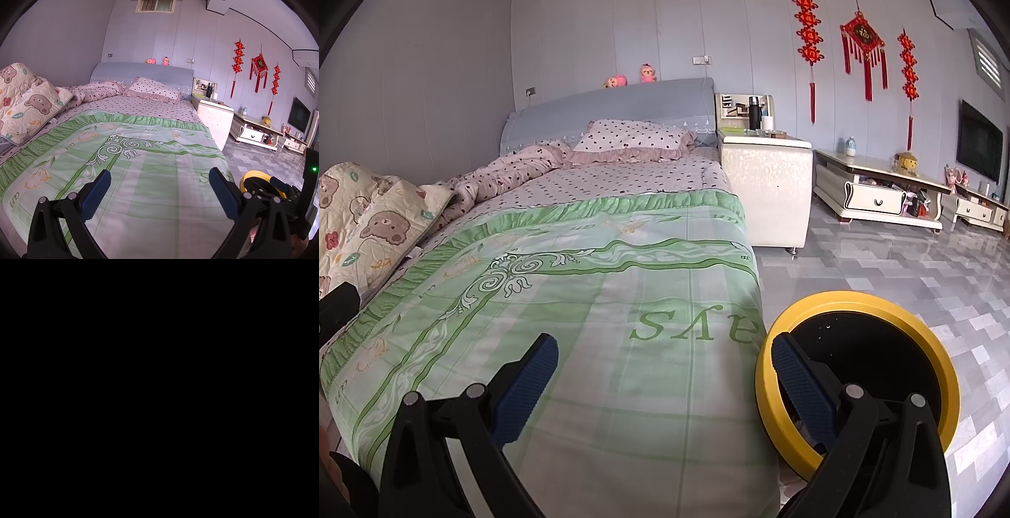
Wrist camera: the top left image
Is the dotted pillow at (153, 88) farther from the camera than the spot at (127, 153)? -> yes
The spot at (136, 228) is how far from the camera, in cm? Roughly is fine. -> That's 21 centimeters.
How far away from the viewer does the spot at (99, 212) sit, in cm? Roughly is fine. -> Close to 22 centimeters.
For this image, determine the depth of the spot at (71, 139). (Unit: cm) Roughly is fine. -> 48 centimeters from the camera.
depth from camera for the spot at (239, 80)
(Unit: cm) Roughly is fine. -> About 200 centimeters from the camera.
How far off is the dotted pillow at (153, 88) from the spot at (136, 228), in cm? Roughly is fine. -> That's roughly 173 centimeters.
